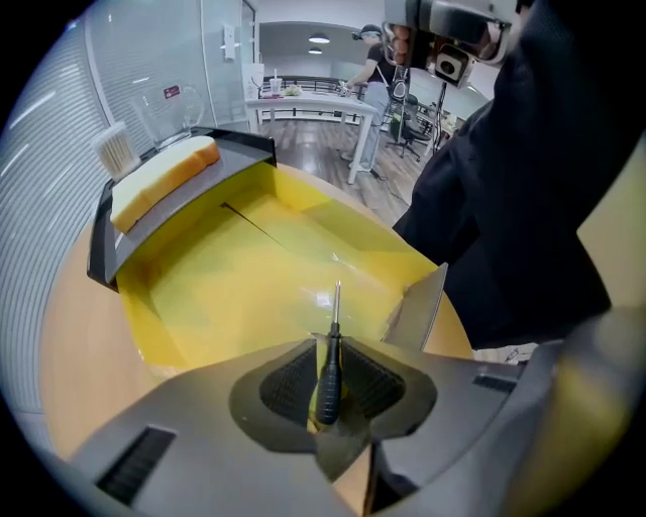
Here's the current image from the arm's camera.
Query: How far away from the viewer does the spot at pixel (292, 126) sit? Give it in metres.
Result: 2.067 metres
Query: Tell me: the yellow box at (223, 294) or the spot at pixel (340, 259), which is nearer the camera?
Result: the yellow box at (223, 294)
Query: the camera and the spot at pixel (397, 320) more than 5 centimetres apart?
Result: yes
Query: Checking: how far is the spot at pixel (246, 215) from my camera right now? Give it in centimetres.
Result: 16.4 centimetres
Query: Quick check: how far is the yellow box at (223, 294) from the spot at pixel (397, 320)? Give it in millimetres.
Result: 161 millimetres
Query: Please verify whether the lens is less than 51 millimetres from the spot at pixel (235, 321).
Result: no
